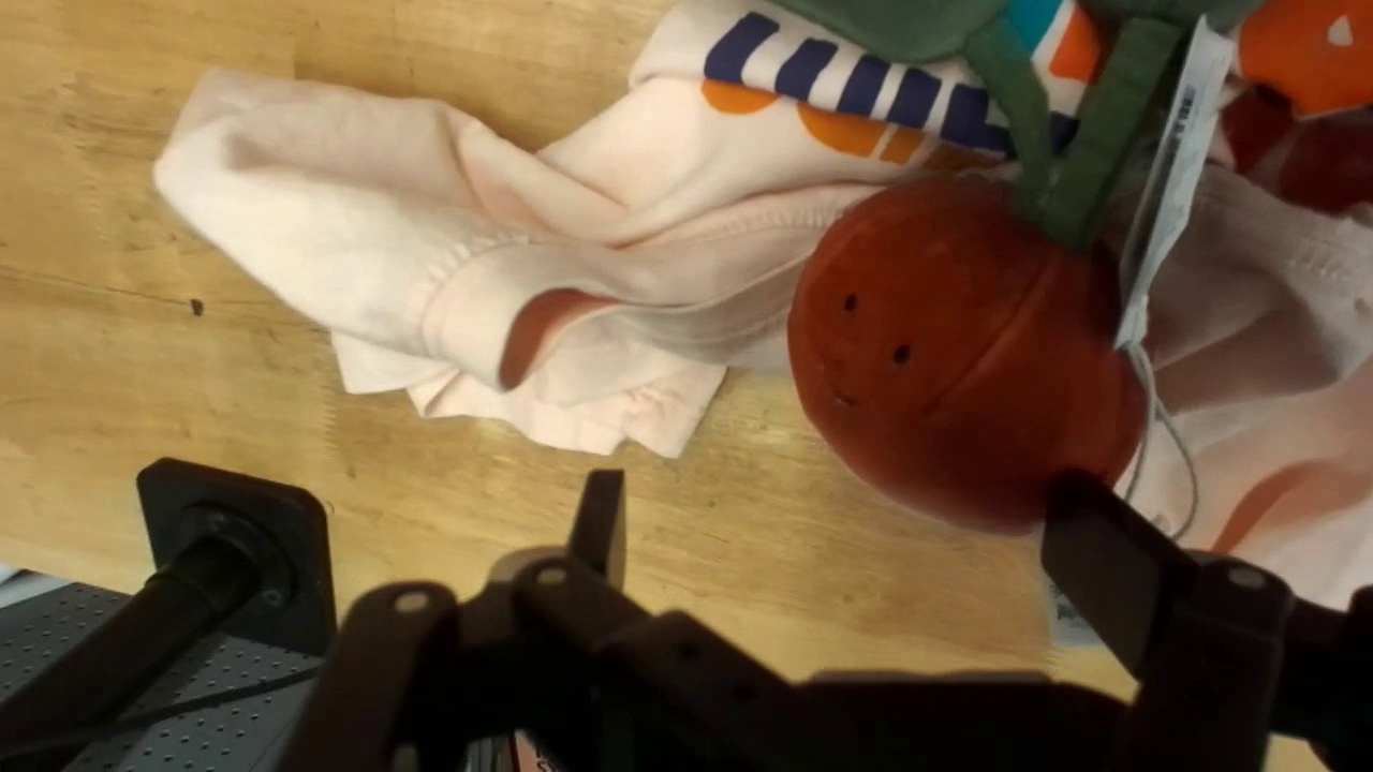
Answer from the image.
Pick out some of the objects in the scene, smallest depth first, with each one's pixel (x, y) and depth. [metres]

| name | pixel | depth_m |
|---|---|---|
| red cherry plush toy | [959, 360] | 0.148 |
| light pink shirt | [594, 290] | 0.170 |
| black metal mount | [241, 555] | 0.309 |
| gray perforated metal panel | [245, 736] | 0.942 |

